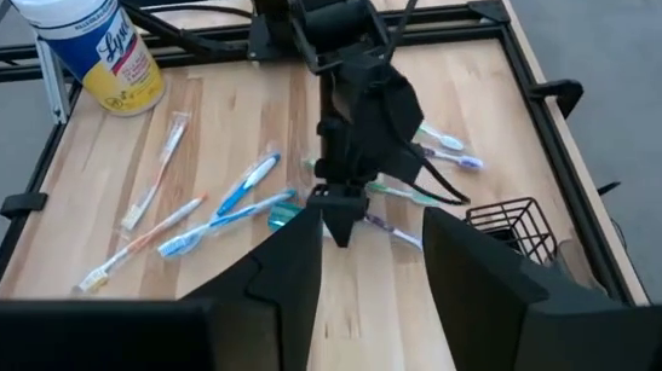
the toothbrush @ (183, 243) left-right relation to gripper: left
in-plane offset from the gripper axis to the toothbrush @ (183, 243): left by 0.20m, then down by 0.22m
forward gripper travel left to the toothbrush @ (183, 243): 0.33m
